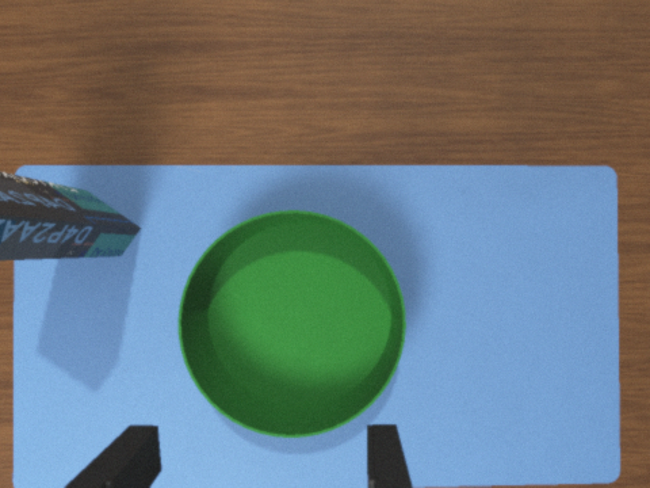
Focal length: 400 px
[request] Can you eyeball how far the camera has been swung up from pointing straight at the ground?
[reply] 4°.
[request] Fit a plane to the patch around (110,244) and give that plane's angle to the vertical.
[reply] 0°.
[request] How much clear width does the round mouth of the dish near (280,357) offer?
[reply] 134 millimeters.
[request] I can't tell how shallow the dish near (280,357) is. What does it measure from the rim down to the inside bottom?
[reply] 35 millimeters.
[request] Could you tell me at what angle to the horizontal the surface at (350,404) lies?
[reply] 84°.
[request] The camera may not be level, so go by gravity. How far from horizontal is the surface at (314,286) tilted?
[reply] 0°.
